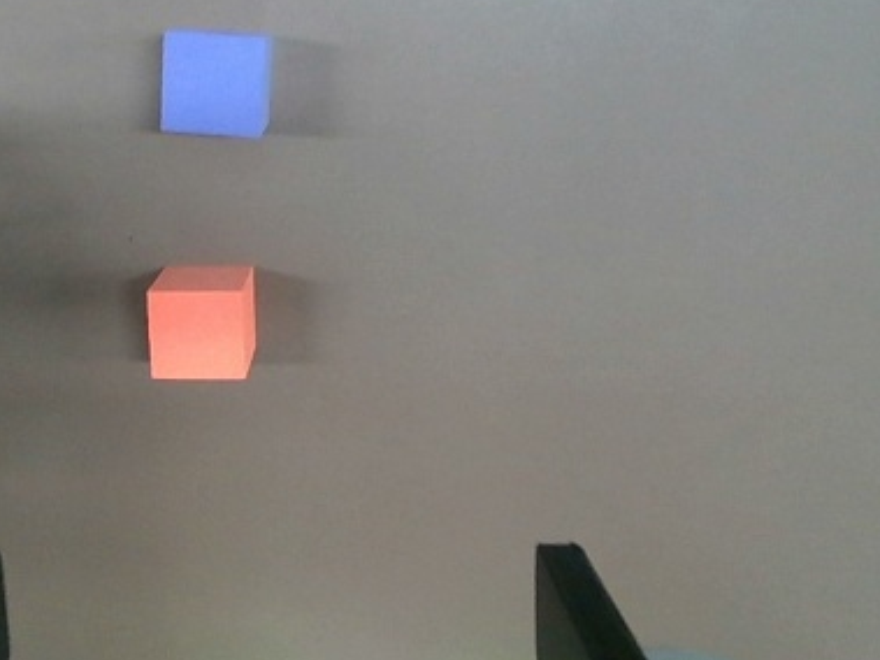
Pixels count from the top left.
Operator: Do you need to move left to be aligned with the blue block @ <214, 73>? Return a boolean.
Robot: true
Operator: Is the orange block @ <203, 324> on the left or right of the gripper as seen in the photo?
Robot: Left for the orange block @ <203, 324>.
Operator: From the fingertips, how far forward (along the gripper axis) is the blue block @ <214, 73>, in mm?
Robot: It's 392 mm.
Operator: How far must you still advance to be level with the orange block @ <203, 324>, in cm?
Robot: About 41.3 cm, forward only.
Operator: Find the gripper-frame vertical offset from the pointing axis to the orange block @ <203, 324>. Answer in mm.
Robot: The gripper should go 46 mm down.
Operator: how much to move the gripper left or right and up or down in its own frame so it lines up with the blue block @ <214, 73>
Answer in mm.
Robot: You'd move 55 mm left and 111 mm up.
